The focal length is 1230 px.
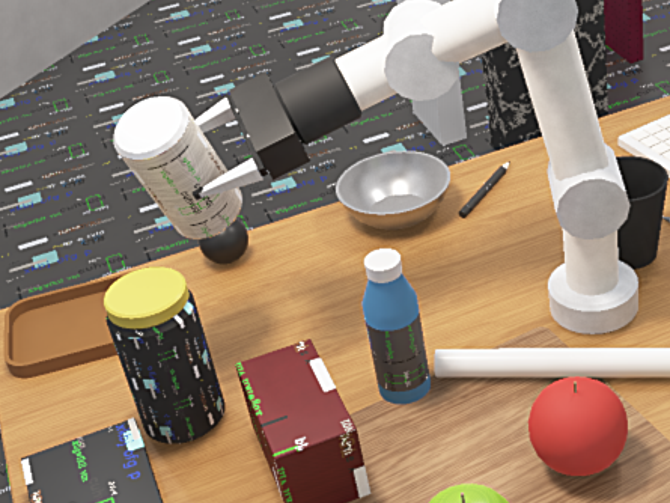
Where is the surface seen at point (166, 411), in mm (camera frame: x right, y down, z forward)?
(-142, 136, 1073)

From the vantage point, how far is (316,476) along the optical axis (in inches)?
38.66

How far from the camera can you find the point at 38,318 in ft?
4.22

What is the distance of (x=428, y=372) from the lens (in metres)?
1.09

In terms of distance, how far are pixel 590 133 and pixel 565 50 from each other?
0.270ft

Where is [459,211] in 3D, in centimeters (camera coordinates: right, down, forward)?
(13.3, -4.3, 130.7)

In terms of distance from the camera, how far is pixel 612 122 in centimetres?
142.0

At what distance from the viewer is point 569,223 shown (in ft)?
3.46

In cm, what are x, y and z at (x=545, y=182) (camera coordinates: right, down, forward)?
(23.1, -7.5, 134.0)

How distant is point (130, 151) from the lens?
1018 millimetres

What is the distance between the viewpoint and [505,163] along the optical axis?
1.39 metres

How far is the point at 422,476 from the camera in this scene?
1.02 metres

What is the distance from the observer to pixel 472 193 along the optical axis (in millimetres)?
1347
